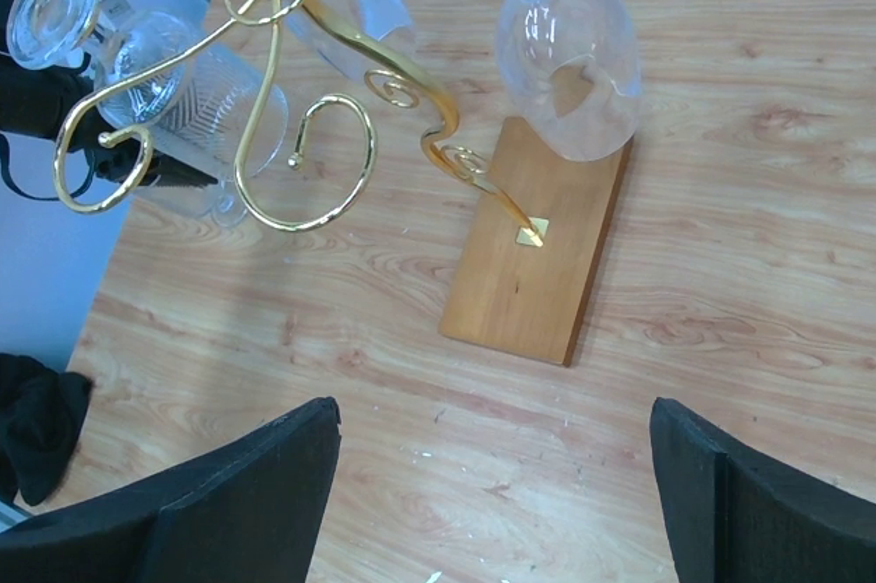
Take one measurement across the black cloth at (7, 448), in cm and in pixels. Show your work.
Real size: about 17.2 cm
Edges: (6, 500), (11, 355)
Apparent size = sqrt((11 - 6)^2 + (500 - 355)^2) = 145 px
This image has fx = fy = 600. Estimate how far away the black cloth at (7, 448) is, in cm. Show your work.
Distance = focal length * real size / apparent size = 600 * 17.2 / 145 = 71.2 cm
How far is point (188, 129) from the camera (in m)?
0.334
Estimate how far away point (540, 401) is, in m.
0.499
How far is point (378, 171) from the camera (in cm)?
62.2
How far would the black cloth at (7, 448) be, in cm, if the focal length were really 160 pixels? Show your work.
Distance = focal length * real size / apparent size = 160 * 17.2 / 145 = 19.0 cm
